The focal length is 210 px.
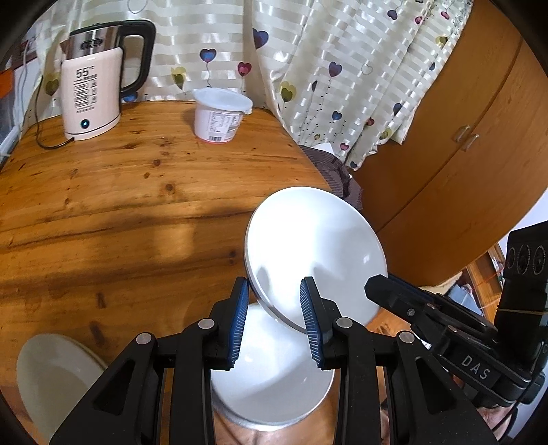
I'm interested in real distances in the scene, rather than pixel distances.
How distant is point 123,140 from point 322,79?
694 mm

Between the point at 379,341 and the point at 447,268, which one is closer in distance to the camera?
the point at 379,341

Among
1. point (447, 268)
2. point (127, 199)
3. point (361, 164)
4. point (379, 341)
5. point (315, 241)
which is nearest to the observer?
point (379, 341)

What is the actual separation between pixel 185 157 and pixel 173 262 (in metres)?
0.20

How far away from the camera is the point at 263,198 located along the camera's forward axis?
342 mm

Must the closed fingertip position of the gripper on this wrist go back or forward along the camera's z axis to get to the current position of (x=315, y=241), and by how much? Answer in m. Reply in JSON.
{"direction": "forward", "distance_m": 0.043}

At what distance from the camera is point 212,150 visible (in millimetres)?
368

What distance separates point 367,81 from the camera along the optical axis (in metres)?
0.62

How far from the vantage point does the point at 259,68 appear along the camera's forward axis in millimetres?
467

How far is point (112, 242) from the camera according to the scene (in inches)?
7.93

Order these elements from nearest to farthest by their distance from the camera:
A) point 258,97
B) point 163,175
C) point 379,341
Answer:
point 379,341 → point 163,175 → point 258,97

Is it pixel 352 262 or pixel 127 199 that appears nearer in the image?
pixel 352 262

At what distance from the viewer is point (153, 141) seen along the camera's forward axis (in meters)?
0.33

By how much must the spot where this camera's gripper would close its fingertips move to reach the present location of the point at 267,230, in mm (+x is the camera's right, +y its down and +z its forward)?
(-3, -34, 15)

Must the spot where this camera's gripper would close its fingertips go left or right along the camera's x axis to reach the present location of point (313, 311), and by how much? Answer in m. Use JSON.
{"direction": "right", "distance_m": 0.018}

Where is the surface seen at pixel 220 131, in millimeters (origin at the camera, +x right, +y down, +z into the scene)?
(-99, -187, 360)

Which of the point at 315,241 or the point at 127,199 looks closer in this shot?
the point at 315,241

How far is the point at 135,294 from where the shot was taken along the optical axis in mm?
184

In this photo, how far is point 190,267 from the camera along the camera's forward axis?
0.750ft

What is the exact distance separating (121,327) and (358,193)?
2.751ft

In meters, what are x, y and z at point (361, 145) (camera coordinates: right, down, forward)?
(0.412, -0.388, 0.853)

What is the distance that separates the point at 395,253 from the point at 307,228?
959mm

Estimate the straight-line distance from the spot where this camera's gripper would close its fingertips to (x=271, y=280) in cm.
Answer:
0.8

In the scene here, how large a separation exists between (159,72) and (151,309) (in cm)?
53.6

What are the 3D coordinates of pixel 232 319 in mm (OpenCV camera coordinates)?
(-17, 39, 83)

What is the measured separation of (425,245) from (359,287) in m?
0.89

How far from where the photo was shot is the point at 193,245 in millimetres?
246
